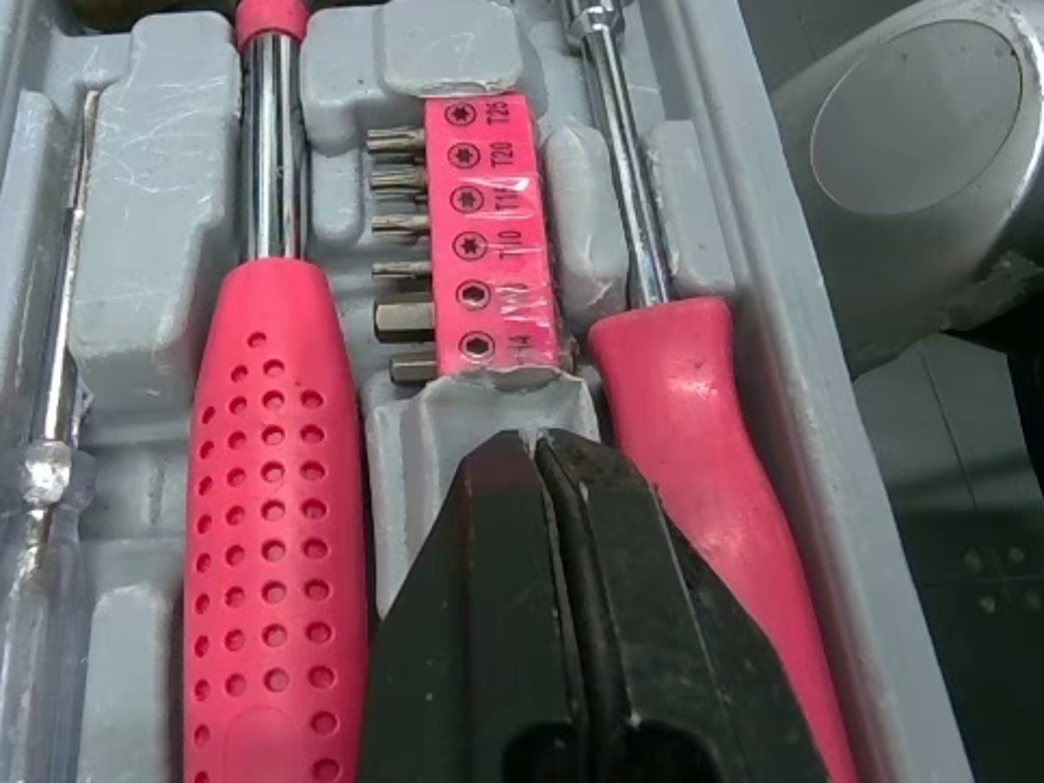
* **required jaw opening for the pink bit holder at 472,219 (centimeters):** 1.6
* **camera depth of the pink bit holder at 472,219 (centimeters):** 11.6
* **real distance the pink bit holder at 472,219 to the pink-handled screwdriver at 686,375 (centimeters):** 3.6
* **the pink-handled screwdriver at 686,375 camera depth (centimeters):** 10.4
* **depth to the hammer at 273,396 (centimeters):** 10.5
